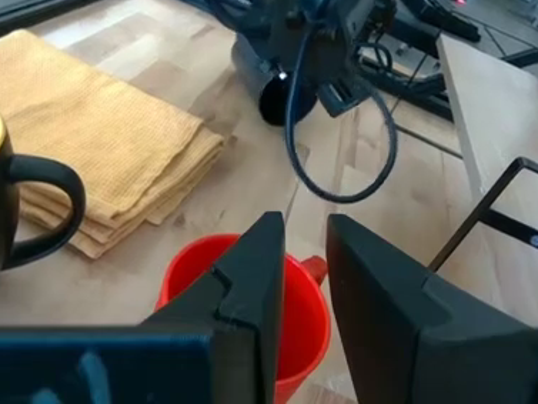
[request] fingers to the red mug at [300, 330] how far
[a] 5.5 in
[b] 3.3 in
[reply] a
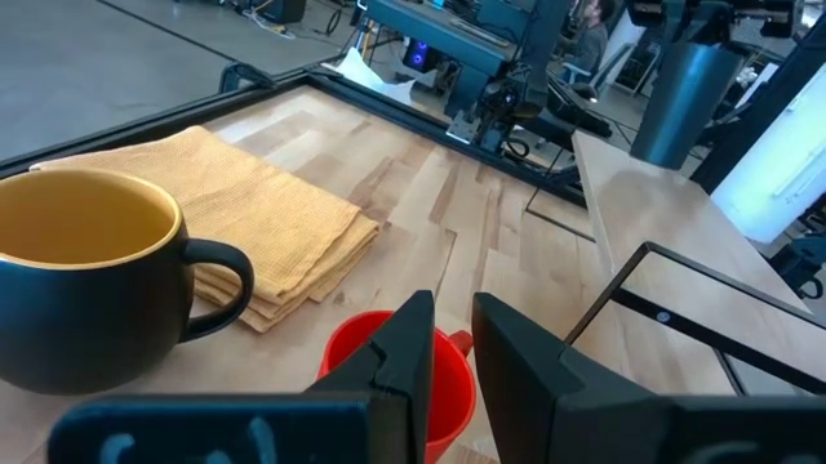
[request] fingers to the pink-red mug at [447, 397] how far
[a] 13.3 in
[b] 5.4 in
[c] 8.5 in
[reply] b
